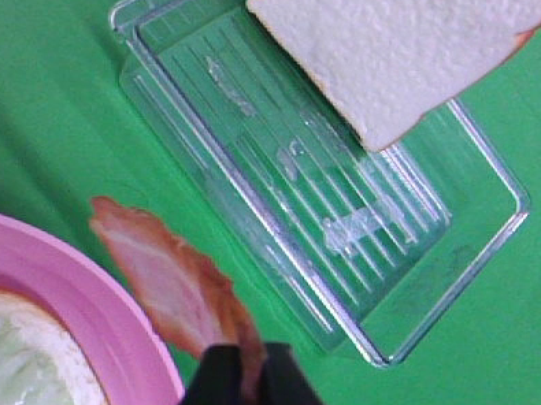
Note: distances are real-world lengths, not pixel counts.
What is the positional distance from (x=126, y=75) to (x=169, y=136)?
34 millimetres

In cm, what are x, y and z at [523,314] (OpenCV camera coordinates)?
(14.9, 6.6, 40.7)

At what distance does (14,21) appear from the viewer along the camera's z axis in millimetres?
304

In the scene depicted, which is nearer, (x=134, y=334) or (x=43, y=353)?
(x=43, y=353)

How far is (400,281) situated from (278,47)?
0.468ft

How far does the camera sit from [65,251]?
0.840 feet

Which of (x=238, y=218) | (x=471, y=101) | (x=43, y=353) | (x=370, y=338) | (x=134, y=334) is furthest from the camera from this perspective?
(x=471, y=101)

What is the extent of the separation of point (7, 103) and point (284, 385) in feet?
0.779

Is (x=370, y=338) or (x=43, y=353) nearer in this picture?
(x=43, y=353)

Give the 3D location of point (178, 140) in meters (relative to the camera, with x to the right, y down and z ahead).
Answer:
(-0.043, -0.029, 0.317)

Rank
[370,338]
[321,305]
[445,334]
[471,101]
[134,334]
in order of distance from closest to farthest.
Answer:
[134,334] < [370,338] < [321,305] < [445,334] < [471,101]

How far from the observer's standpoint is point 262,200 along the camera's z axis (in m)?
0.291

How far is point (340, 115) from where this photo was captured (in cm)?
37.5

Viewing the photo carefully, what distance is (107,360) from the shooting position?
26.8 centimetres

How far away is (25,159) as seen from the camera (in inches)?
11.44

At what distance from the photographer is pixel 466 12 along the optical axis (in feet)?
0.997

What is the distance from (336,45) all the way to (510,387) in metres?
0.215

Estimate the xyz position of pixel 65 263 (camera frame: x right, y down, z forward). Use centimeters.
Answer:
(-8.0, 2.4, 26.0)

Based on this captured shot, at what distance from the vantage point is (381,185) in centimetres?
37.8

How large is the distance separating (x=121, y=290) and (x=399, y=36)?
0.575 feet

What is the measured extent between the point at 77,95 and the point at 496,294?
0.853 feet

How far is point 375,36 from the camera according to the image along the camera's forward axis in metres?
0.330

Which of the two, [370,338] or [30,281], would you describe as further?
[370,338]
